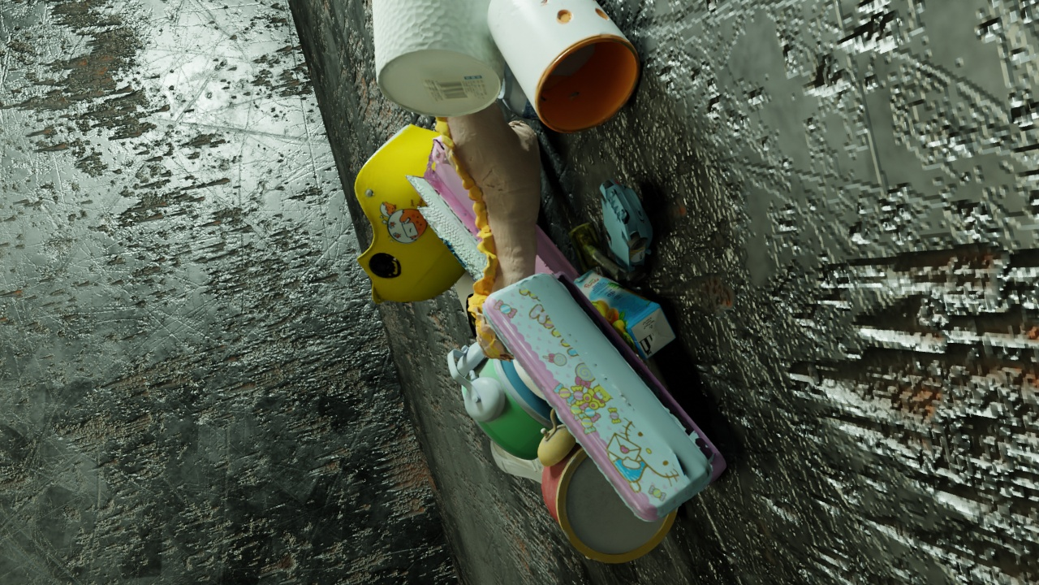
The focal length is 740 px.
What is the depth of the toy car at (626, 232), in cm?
60.0
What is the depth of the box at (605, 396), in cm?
59.3
